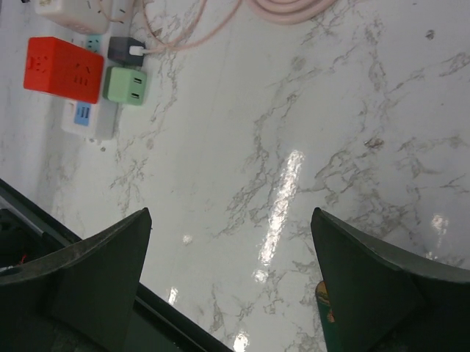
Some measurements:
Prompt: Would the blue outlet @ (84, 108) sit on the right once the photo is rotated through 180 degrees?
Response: yes

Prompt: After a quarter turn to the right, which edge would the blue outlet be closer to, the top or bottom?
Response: top

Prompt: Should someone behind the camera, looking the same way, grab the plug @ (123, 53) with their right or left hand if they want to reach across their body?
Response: right

